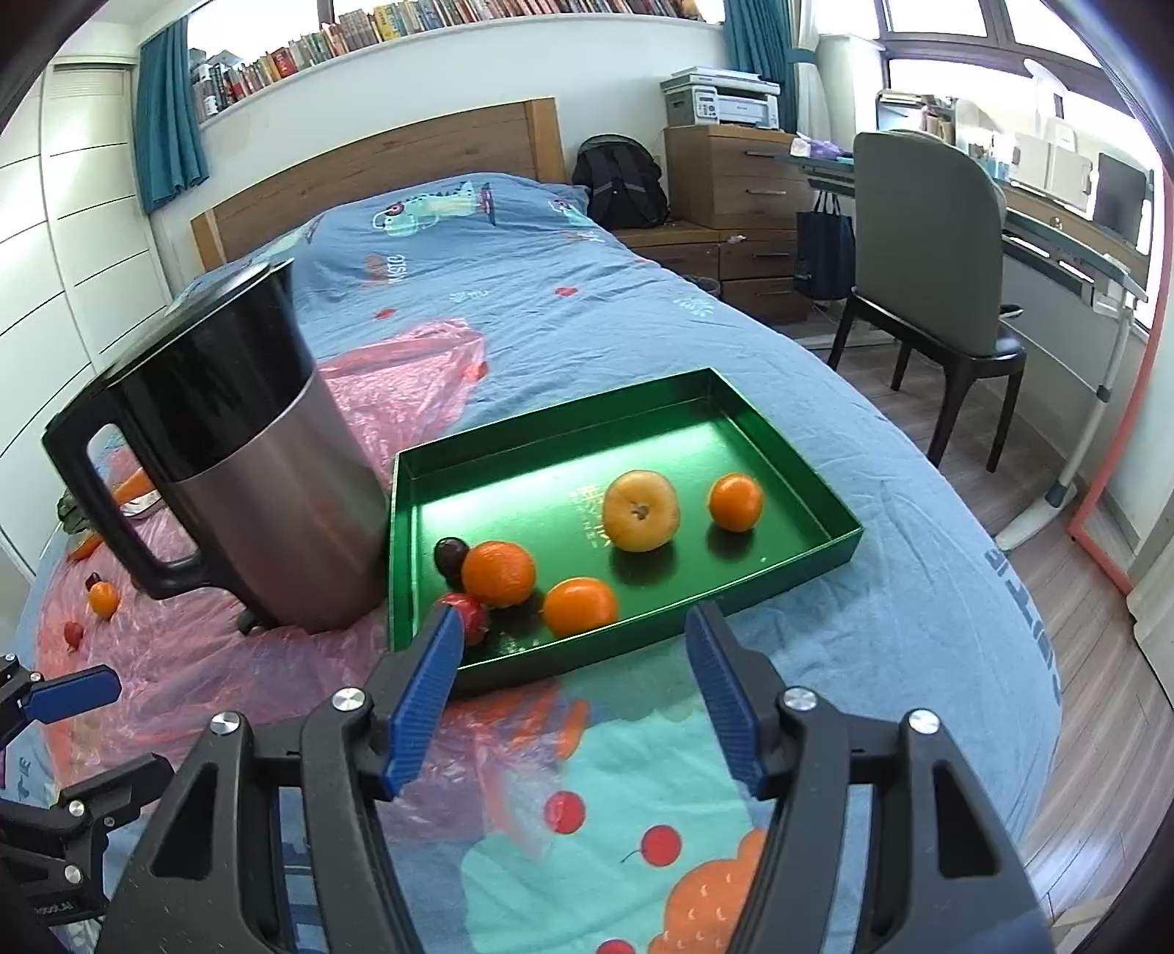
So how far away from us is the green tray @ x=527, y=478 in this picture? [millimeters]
371 mm
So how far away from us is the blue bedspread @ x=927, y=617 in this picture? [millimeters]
208 mm
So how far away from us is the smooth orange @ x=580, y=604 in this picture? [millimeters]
239 mm
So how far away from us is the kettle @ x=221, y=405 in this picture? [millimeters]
177 mm
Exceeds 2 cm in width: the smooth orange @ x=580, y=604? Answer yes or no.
yes
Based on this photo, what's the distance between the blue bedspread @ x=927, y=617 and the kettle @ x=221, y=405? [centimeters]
41.8 cm
